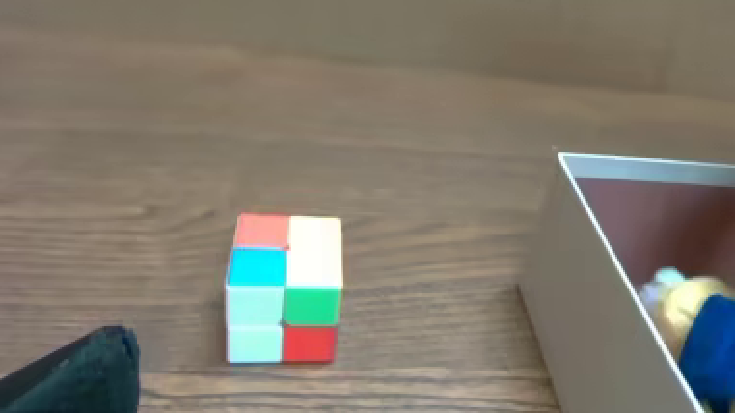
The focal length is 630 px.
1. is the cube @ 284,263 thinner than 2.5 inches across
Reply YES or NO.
YES
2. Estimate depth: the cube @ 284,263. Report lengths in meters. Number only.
0.281
